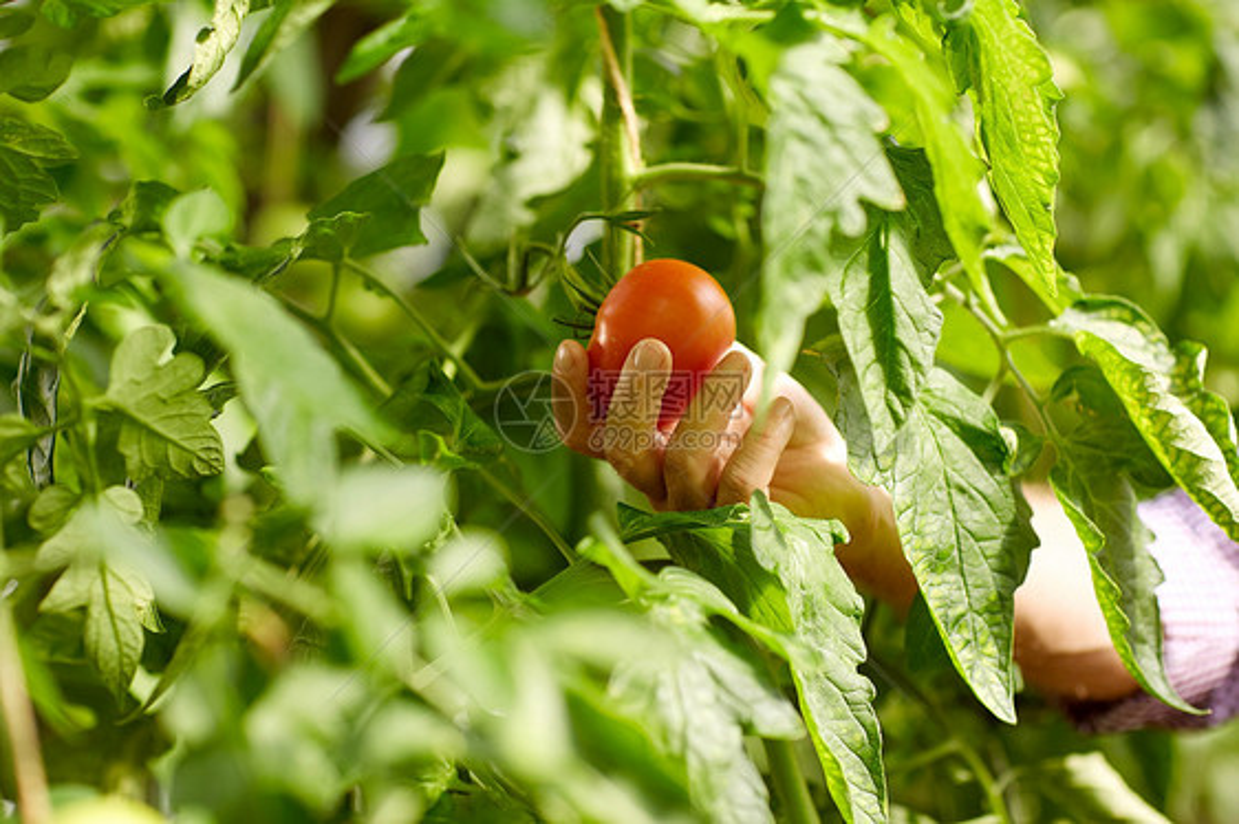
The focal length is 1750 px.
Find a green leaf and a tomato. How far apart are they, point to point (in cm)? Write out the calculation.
Green leaf: pixel (953, 523), depth: about 66.5 cm
Tomato: pixel (666, 320), depth: about 68.5 cm
Gap across the image: about 13.4 cm
Depth gap = 68.5 - 66.5 = 2.0 cm
Straight-line distance = sqrt(gap across the image^2 + depth gap^2) = sqrt(13.4^2 + 2.0^2) = 13.5 cm
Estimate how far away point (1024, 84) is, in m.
0.647
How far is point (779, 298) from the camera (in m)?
0.516
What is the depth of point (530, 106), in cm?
98.2
